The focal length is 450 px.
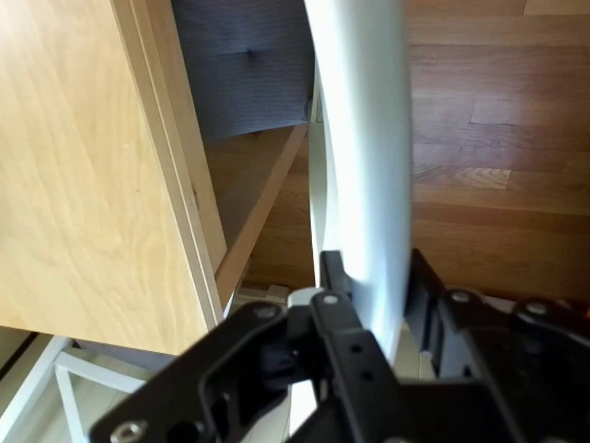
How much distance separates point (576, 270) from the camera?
1239mm

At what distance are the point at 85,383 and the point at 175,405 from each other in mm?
1280

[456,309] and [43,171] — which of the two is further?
[43,171]

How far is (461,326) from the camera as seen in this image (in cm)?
10.8

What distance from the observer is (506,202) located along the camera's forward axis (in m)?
1.17

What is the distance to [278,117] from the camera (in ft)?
1.99

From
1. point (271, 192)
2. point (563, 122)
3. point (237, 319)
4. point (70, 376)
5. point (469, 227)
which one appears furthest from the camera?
point (469, 227)

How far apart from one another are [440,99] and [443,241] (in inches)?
16.88

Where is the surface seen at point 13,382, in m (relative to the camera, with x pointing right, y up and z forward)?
(-0.836, -0.477, 1.328)

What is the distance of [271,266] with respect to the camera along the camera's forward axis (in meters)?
1.55

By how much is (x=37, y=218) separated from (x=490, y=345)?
0.43 metres

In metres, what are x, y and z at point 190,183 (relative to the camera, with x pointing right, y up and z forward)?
(-0.093, 0.034, 0.398)

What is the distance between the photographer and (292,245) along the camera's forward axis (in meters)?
1.46

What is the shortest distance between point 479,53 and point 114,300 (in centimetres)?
88.6

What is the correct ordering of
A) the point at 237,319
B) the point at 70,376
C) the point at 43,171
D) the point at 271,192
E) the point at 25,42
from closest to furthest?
the point at 237,319
the point at 25,42
the point at 43,171
the point at 271,192
the point at 70,376

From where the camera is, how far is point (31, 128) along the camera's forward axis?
35.2cm

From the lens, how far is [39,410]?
1.17 metres

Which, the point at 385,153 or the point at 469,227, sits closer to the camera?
the point at 385,153

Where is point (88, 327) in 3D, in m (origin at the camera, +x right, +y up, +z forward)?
(-0.239, -0.123, 0.519)

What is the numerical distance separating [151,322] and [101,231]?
125 mm

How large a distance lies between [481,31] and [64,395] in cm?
126.1

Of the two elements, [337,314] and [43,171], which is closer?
[337,314]

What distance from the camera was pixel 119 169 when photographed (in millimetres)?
358
